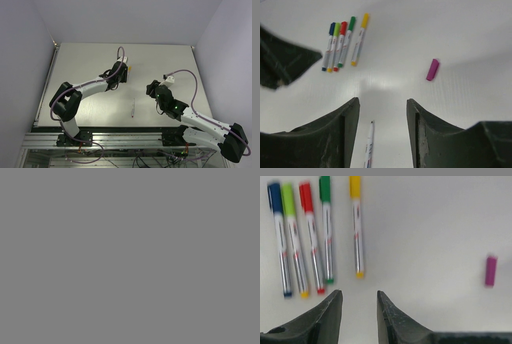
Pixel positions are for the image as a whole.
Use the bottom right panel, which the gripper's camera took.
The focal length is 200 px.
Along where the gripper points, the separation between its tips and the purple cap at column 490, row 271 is 9.5 centimetres.
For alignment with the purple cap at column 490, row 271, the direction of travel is right.
